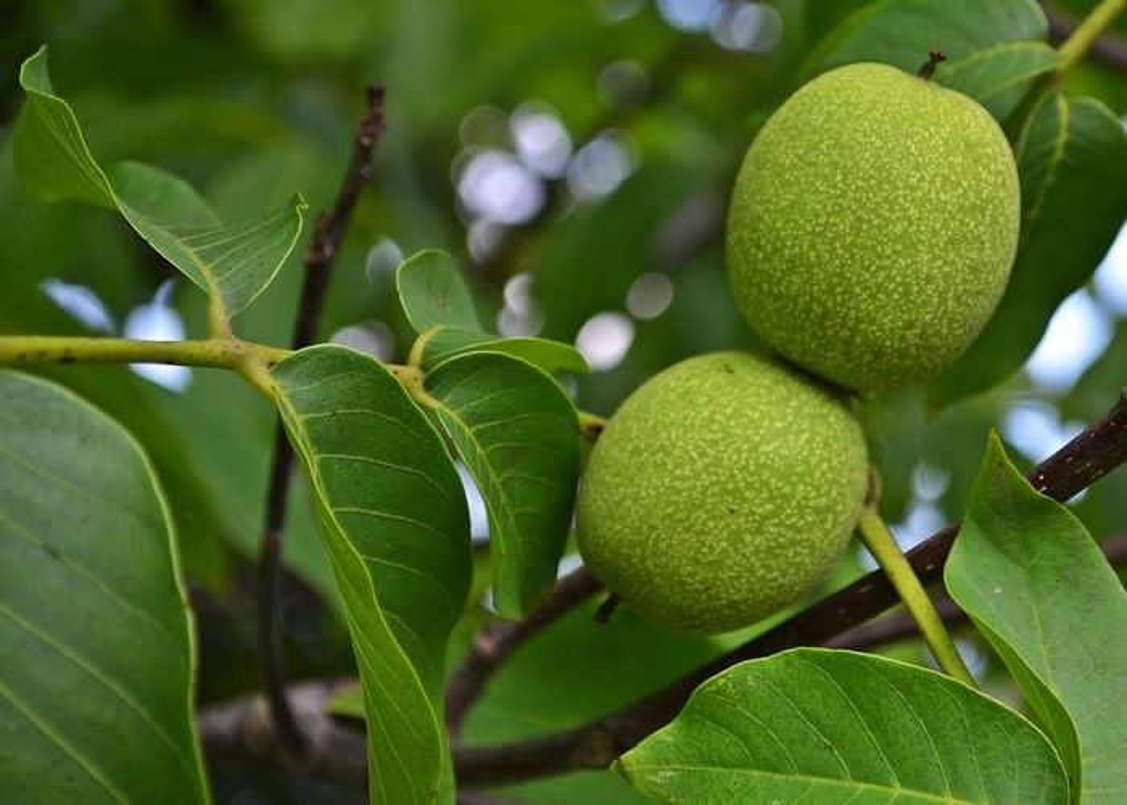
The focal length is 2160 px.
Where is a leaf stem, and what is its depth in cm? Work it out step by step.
Location: (912, 594)
Opposite edges: (863, 512), (970, 686)
Apparent size = √((970 - 863)² + (686 - 512)²) = 204 px
True size ≈ 2.9 cm
Distance = focal length · true size / apparent size = 2160 · 2.9 / 204 = 30.7 cm
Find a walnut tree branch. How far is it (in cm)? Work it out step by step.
Location: (282, 448)
Opposite edges: (282, 738), (374, 86)
Apparent size = √((374 - 282)² + (738 - 86)²) = 658 px
True size ≈ 10.3 cm
Distance = focal length · true size / apparent size = 2160 · 10.3 / 658 = 33.8 cm
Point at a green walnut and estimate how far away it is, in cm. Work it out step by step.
Location: (873, 227)
Opposite edges: (834, 382), (921, 70)
Apparent size = √((921 - 834)² + (382 - 70)²) = 324 px
True size ≈ 4.8 cm
Distance = focal length · true size / apparent size = 2160 · 4.8 / 324 = 32.0 cm
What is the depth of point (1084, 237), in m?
0.350
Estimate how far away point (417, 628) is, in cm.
30.5
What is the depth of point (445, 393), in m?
0.314
